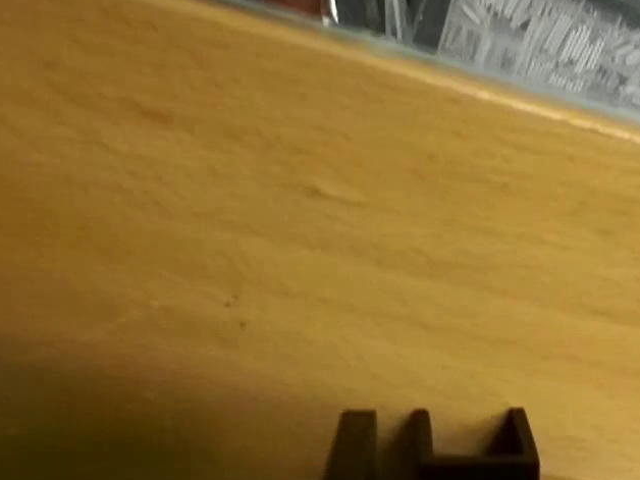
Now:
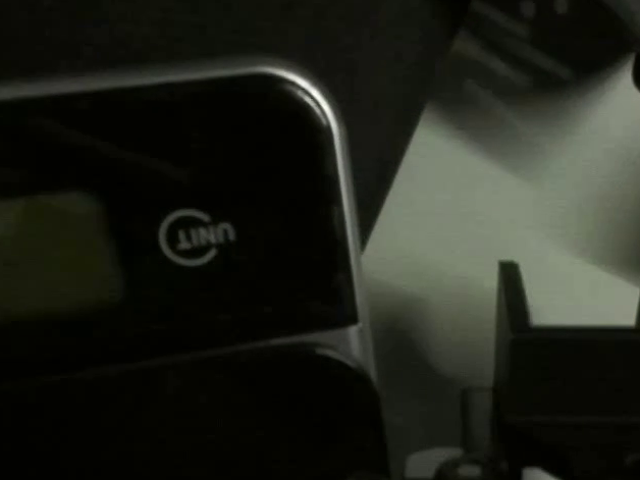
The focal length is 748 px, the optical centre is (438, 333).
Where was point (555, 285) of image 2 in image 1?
out of view
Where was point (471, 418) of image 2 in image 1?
on the gripper
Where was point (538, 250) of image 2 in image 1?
out of view
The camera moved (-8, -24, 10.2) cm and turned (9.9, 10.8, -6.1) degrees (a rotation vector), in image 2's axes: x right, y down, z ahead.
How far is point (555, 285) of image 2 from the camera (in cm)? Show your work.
In image 1: out of view, so can't triangulate
Estimated depth ≈ 19.0 cm
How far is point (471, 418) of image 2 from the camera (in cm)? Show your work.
In image 1: it moves with the camera, so can't triangulate
Estimated depth ≈ 15.3 cm
